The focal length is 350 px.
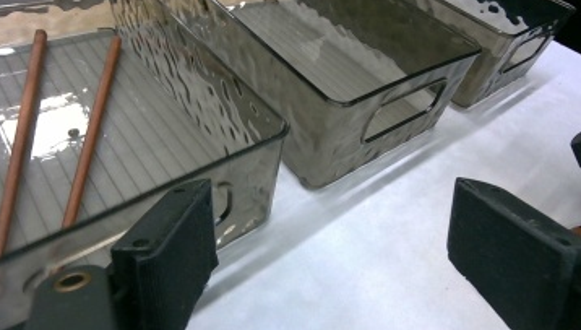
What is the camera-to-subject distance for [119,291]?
66mm

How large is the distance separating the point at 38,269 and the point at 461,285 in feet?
0.700

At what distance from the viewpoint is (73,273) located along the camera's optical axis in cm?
6.5

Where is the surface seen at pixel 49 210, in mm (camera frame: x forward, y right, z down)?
(202, -136, 26)

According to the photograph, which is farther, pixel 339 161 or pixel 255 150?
pixel 339 161

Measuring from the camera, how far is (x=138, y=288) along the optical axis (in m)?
0.065

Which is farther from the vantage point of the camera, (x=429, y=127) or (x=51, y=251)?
(x=429, y=127)

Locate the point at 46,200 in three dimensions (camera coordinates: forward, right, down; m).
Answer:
(0.206, -0.141, 0.021)

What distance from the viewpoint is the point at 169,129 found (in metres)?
0.260

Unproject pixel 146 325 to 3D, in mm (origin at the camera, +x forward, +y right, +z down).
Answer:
(67, -28, 31)

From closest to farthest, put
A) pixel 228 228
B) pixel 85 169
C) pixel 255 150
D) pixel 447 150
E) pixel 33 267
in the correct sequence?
1. pixel 33 267
2. pixel 255 150
3. pixel 228 228
4. pixel 85 169
5. pixel 447 150

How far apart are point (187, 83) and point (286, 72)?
0.259 ft

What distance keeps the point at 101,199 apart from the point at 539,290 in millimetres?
218

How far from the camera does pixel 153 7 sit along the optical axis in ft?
0.792

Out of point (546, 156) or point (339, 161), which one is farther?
point (546, 156)

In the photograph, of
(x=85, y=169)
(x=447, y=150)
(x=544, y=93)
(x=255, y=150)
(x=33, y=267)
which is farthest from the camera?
(x=544, y=93)

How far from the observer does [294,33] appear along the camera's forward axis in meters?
0.384

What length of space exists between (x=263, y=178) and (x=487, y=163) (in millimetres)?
209

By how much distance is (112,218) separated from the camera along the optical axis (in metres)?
0.126

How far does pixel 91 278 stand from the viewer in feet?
0.209

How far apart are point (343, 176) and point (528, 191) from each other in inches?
6.09

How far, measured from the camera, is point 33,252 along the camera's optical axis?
11.5 centimetres

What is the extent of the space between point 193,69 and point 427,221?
0.186 m
